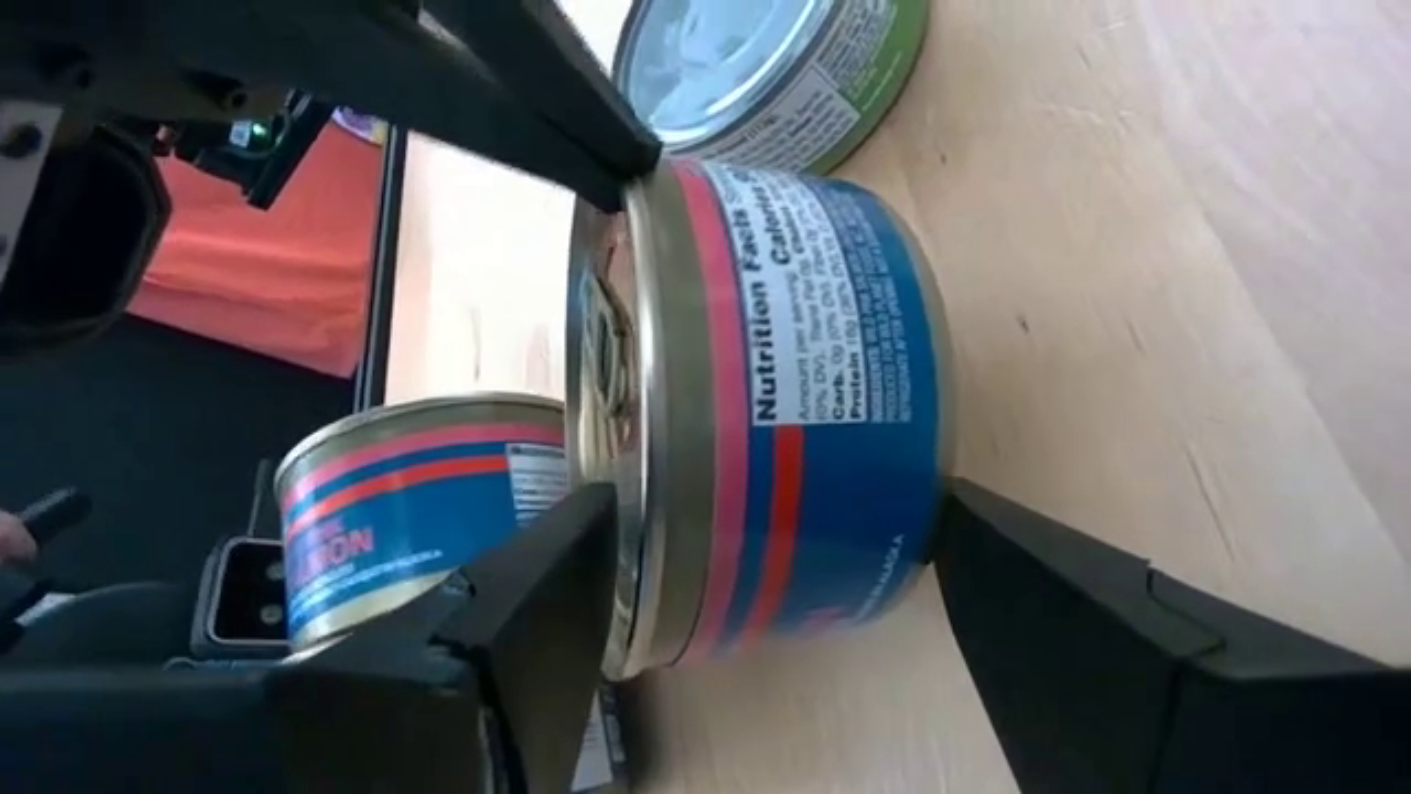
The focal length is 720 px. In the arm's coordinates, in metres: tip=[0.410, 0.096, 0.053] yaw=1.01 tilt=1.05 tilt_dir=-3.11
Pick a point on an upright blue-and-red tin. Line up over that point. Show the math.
Upright blue-and-red tin: at (785, 409)
Spot straight below the gripper: (767, 523)
Offset right in the picture ≈ 0.018 m
Offset up in the picture ≈ 0.008 m
Picture right, in the arm's axes = (cos(yaw), sin(yaw)) = (cos(1.01), sin(1.01)) = (0.532, 0.847)
Picture up, in the arm's axes = (-sin(yaw), cos(yaw)) = (-0.847, 0.532)
Move = offset right · picture right + offset up · picture up = 0.018 · (0.532, 0.847) + 0.008 · (-0.847, 0.532) = (0.003, 0.020) m
New position = tip + move = (0.410, 0.096) + (0.003, 0.020) = (0.413, 0.116) m
Length of the move = √(0.003² + 0.020²) = 0.02022 m
Lined up before the move (within 0.02 m)? 0.02022 ≥ 0.02, so no
